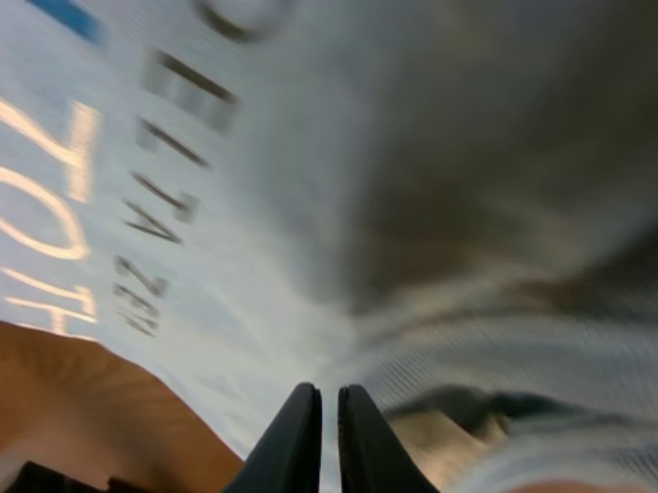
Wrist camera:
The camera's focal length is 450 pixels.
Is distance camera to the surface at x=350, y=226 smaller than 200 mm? Yep.
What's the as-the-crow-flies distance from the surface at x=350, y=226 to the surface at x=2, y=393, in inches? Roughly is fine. Approx. 21 in.
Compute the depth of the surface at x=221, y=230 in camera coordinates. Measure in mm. Approx. 112 mm.
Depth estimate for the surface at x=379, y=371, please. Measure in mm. Approx. 120 mm.
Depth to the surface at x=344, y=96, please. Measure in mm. Approx. 78 mm.
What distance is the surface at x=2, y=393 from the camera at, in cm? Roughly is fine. Approx. 46 cm.
